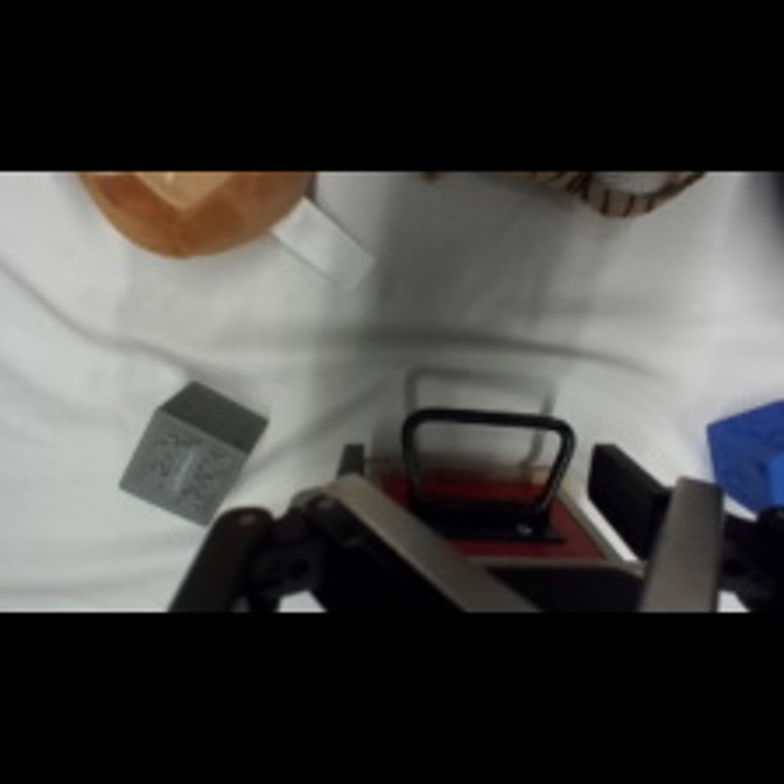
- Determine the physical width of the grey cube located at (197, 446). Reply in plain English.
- The grey cube located at (197, 446) is roughly 5.5cm across.
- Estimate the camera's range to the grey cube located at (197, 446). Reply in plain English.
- In this image, the depth of the grey cube located at (197, 446) is roughly 24.1cm.
